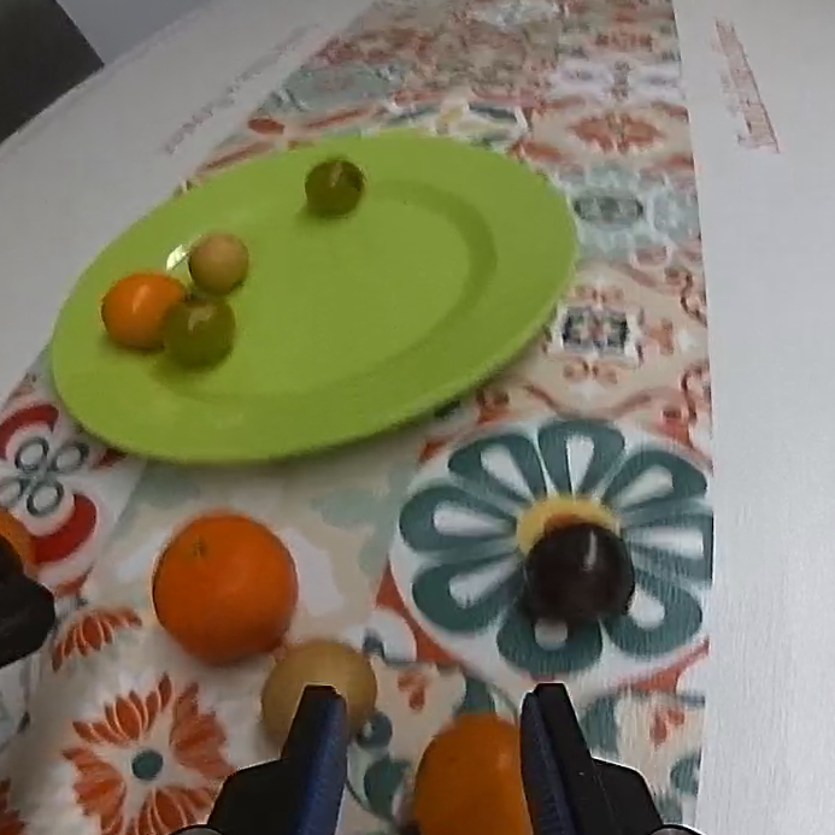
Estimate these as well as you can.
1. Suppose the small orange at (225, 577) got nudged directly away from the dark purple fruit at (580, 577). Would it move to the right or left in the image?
left
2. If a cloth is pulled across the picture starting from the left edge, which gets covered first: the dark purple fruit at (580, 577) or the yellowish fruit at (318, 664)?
the yellowish fruit
